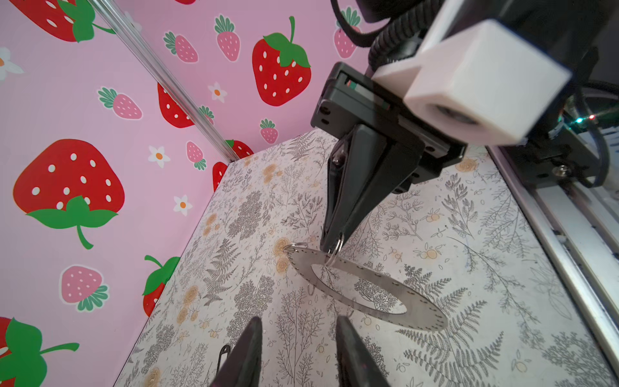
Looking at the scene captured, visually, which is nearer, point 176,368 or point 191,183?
point 176,368

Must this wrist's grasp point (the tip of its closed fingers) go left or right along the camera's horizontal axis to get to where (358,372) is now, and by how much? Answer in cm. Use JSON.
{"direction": "right", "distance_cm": 1.8}

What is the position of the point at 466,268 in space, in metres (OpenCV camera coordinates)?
(0.206, 0.076, 0.268)

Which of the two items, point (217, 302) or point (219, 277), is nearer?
point (217, 302)

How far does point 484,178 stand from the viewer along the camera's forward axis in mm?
323

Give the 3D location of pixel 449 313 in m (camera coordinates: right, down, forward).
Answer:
(0.172, 0.119, 0.250)

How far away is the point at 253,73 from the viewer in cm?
63.7

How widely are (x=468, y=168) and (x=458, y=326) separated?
0.228 metres

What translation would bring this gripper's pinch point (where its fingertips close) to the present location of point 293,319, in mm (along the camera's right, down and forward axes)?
(-10, 118, 241)

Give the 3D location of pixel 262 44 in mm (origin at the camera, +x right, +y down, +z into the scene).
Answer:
(-101, -396, 577)

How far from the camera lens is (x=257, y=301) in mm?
388

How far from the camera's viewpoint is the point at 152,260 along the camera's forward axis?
571mm

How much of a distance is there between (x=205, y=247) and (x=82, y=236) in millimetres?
248

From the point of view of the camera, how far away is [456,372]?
0.719 feet

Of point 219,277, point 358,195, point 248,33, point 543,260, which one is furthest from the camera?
point 248,33

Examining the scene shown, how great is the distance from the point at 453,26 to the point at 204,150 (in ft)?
2.708

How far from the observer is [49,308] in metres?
0.406

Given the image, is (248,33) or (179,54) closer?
(248,33)

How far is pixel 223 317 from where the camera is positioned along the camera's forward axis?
15.91 inches

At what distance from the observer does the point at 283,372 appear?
11.69 inches

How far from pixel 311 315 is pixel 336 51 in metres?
0.581

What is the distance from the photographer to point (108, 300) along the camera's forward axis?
1.577ft

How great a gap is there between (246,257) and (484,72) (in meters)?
0.469

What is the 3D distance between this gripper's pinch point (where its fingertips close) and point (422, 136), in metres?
0.131

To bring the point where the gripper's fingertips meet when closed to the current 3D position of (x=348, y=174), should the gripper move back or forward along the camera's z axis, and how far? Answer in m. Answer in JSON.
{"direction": "forward", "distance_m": 0.041}

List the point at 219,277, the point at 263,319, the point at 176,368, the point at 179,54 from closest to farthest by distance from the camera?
the point at 263,319 < the point at 176,368 < the point at 219,277 < the point at 179,54

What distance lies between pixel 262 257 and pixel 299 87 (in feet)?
1.561
